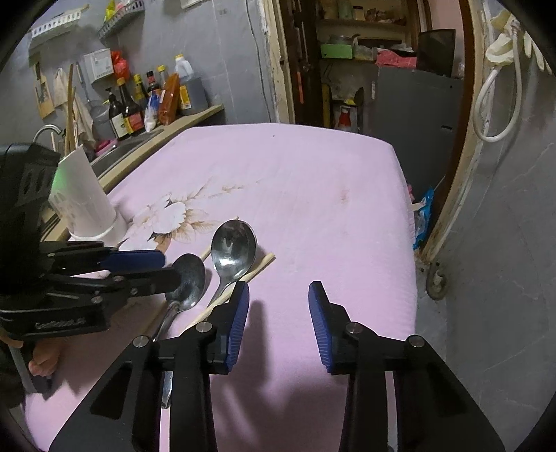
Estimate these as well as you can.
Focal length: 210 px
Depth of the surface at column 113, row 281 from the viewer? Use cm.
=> Estimated at 9.8 centimetres.
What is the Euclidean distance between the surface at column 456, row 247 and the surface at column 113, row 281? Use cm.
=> approx 109.2 centimetres
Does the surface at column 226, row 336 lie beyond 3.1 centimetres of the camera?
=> Yes
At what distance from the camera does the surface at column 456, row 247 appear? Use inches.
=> It's about 27.7 inches away.
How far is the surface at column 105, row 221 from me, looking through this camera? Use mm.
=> Depth: 202 millimetres.
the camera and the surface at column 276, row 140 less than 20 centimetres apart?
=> No
